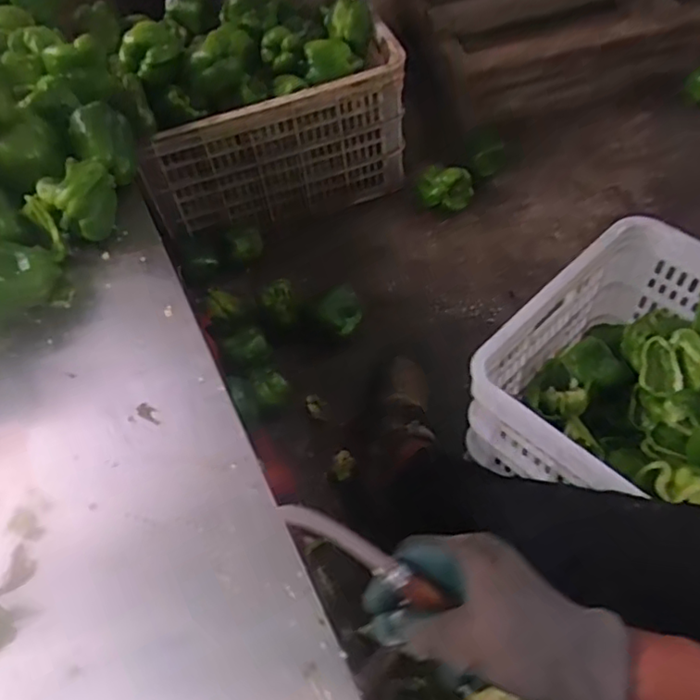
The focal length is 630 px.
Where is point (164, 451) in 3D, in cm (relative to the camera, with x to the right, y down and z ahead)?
(-17.5, 9.5, 59.2)

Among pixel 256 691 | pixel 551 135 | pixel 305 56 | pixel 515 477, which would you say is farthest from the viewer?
pixel 551 135

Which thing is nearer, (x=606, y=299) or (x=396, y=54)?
(x=606, y=299)

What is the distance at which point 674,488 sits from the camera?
0.72m

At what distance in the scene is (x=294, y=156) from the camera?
1.21 metres

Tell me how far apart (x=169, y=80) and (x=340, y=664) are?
0.92 metres

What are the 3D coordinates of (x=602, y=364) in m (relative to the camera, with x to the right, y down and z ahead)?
(0.349, 0.020, 0.869)

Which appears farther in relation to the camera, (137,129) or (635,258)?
(137,129)

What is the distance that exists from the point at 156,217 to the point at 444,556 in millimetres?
955

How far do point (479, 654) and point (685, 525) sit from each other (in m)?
0.26

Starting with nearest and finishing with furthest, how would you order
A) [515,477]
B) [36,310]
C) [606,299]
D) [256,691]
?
1. [256,691]
2. [36,310]
3. [515,477]
4. [606,299]

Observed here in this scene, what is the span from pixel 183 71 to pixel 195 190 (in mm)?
213

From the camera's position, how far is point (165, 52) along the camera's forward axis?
100.1 centimetres

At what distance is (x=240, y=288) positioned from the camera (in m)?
1.17

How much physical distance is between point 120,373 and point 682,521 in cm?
54.6

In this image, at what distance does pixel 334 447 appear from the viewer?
1024mm

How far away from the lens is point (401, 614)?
41.7 cm

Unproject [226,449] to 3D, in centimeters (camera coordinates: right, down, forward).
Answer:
(-11.5, 9.3, 58.6)

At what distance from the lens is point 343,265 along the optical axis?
4.667ft

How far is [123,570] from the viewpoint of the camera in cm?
52.4

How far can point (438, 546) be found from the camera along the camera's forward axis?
0.42 metres

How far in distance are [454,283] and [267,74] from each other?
0.55m

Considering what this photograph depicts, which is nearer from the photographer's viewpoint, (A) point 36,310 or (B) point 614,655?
(B) point 614,655
